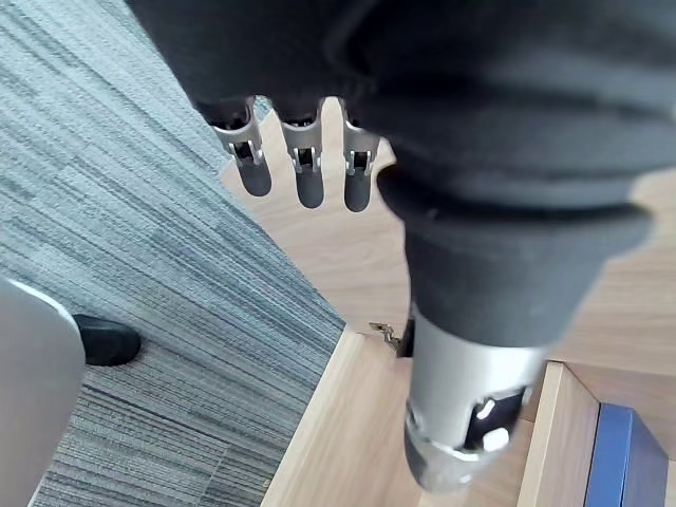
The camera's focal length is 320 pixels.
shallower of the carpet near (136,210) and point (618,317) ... point (618,317)
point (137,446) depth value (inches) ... 20.2
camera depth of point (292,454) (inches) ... 25.1
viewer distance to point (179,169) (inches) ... 22.8
